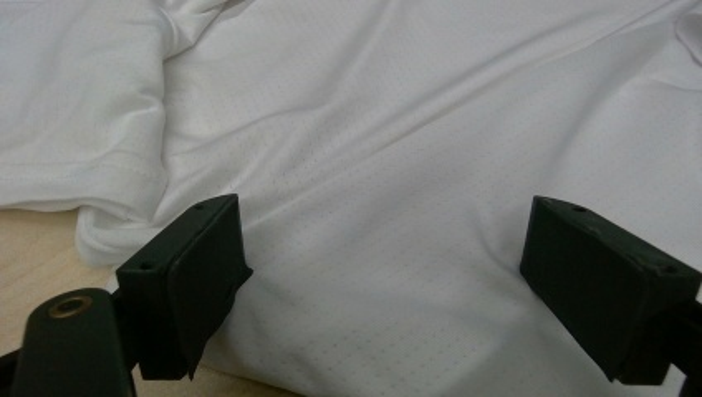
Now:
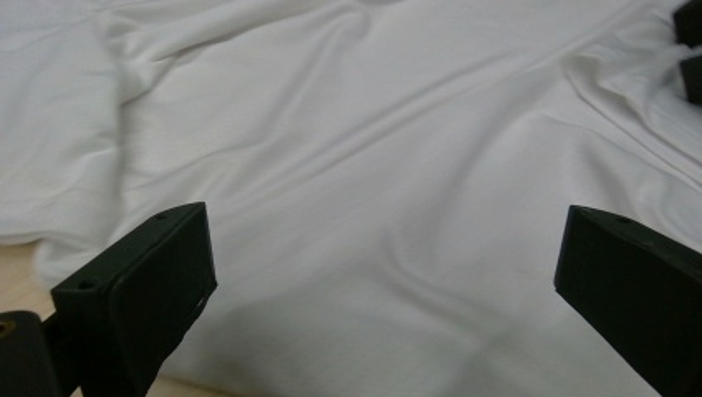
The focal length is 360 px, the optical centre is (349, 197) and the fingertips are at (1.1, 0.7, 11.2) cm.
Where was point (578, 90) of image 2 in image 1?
[692, 53]
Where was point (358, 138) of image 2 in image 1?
[435, 103]
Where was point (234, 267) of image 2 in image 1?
[300, 249]
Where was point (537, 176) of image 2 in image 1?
[653, 151]
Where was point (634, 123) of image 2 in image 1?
out of view
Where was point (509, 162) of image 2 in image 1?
[617, 135]
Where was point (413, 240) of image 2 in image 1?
[508, 223]
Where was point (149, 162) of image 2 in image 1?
[196, 126]
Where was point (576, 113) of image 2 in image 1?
[696, 79]
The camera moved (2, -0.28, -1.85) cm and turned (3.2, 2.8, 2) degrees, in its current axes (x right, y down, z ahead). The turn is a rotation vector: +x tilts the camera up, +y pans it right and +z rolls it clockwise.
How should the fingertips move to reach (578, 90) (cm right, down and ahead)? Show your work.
Same point in image 1: (692, 53)
Lens distortion: small
Corrected for the turn = (692, 53) rotated by (-3.2, -2.8, -2) degrees = (649, 71)
Shift in x = 649 - 578 = 71 px
Pixels from centre = 649 - 349 = 300 px
Depth = (focal length * move right - pixels from centre * move ahead) / shift = (360 * 2 - 300 * (-1.85)) / 71 = (720 - (-555)) / 71 = 1275 / 71 = 18.0 cm
Right of the camera ≈ 11.6 cm
Down from the camera ≈ -5.5 cm
From the fingertips = (right, down, depth) - fingertips = (11.6, -5.5, 18.0) - (1.1, 0.7, 11.2) = (10.5, -6.2, 6.8) cm
If I closed now, would that point be between the fingertips? no
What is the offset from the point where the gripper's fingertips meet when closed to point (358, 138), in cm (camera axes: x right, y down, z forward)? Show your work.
Same point in image 1: (435, 103)
Lens distortion: small
Corrected for the turn = (435, 103) rotated by (-3.2, -2.8, -2) degrees = (413, 122)
Shift in x = 413 - 358 = 55 px
Pixels from centre = 413 - 349 = 64 px
Depth = (focal length * move right - pixels from centre * move ahead) / shift = (360 * 2 - 64 * (-1.85)) / 55 = (720 - (-118.4)) / 55 = 838.4 / 55 = 15.2 cm
Right of the camera = (x - centre x) * depth / focal length = (358 - 349) * 15.2 / 360 = 0.4 cm
Down from the camera = (y - centre y) * depth / focal length = (138 - 197) * 15.2 / 360 = -2.5 cm
From the fingertips = (right, down, depth) - fingertips = (0.4, -2.5, 15.2) - (1.1, 0.7, 11.2) = (-0.7, -3.2, 4.0) cm
If I closed now, would that point be between the fingertips? no
